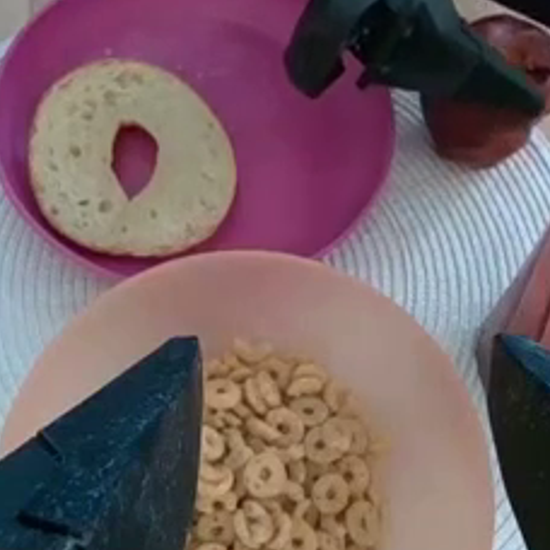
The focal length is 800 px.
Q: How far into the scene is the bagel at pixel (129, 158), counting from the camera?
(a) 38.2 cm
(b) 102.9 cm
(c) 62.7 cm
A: a
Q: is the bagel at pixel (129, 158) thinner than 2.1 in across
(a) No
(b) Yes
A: a
